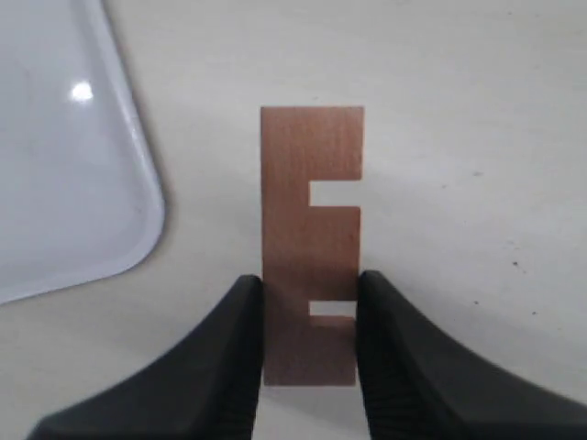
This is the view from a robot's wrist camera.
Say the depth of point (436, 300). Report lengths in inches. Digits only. 8.4
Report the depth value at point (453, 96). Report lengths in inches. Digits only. 8.3
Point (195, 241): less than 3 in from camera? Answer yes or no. No.
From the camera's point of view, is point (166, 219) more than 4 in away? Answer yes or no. Yes.
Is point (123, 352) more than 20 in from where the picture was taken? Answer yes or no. No.
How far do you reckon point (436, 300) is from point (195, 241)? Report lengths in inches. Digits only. 4.6
